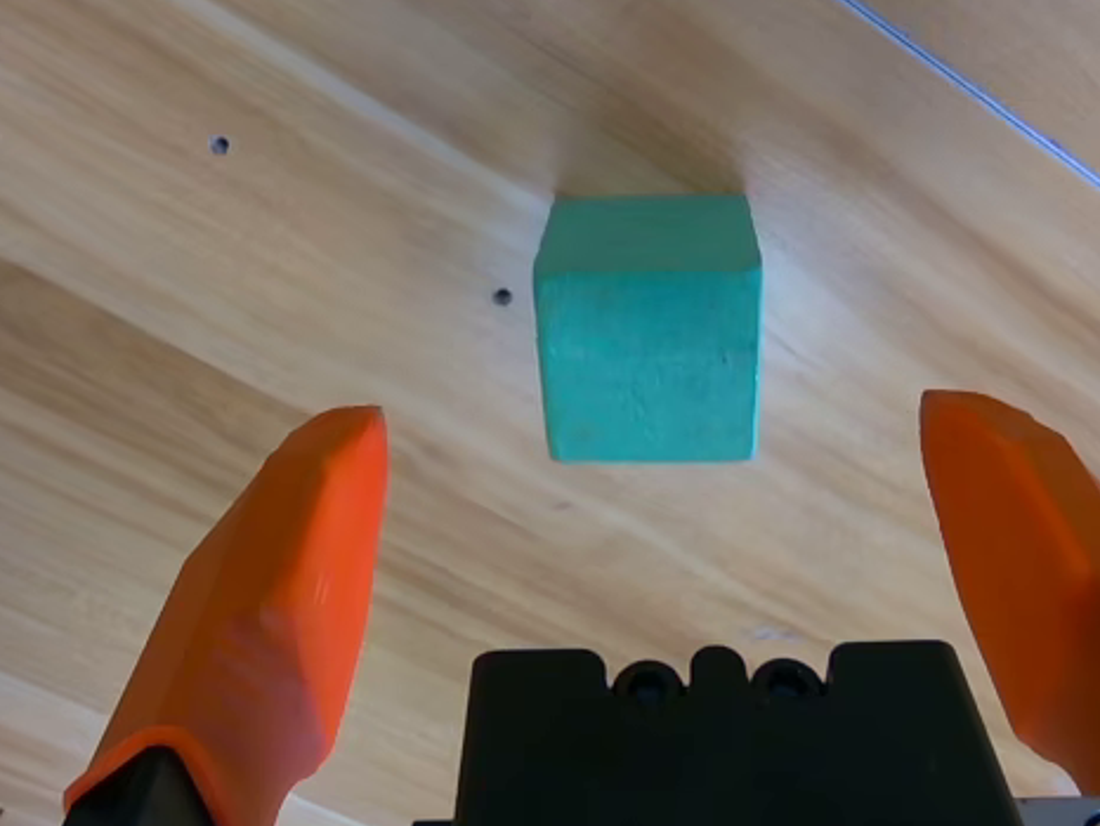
<question>I need the length of the green cube at column 647, row 329. Answer in metres.</question>
<answer>0.05</answer>
<question>how wide the green cube at column 647, row 329 is? Answer in metres.</question>
<answer>0.04</answer>
<question>Please report the distance between the lens and the green cube at column 647, row 329. Answer in metres.</question>
<answer>0.16</answer>
